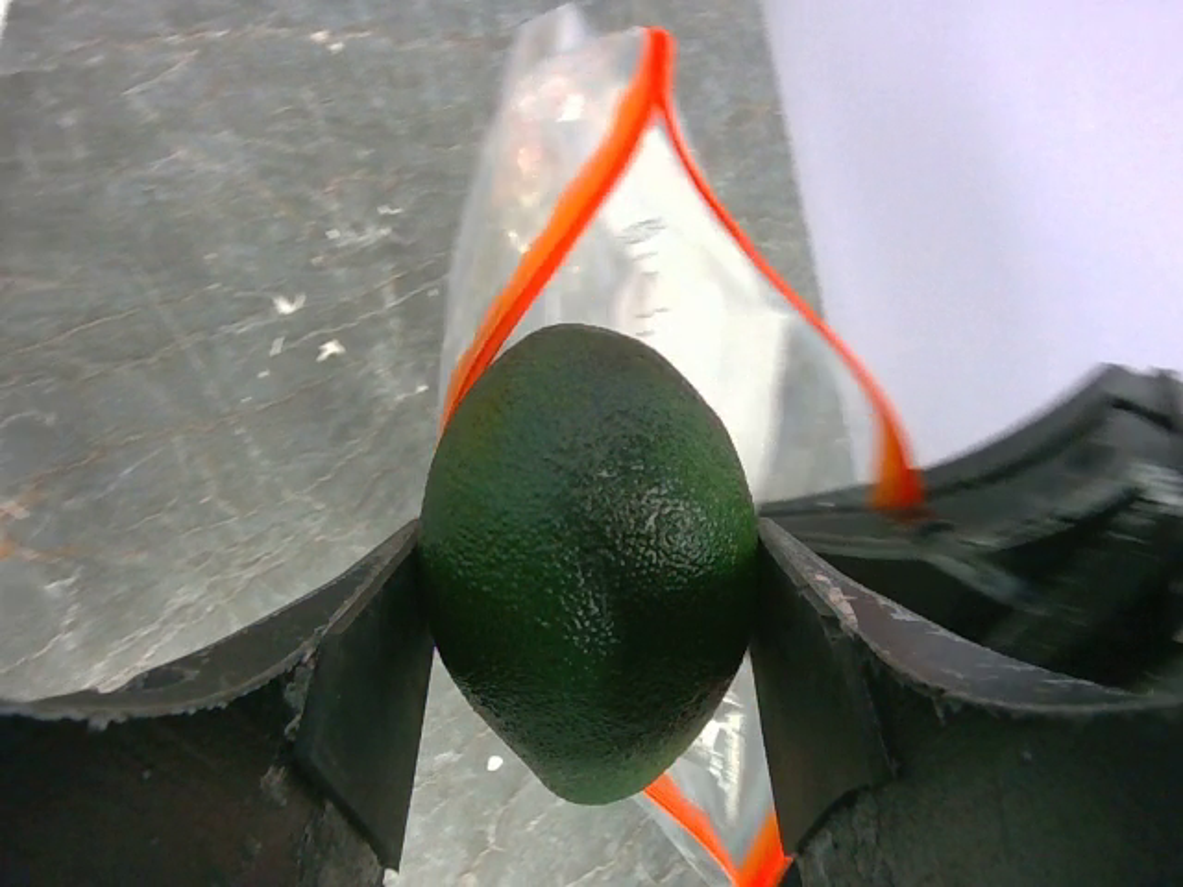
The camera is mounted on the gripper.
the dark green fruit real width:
6 cm
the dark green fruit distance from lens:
10 cm
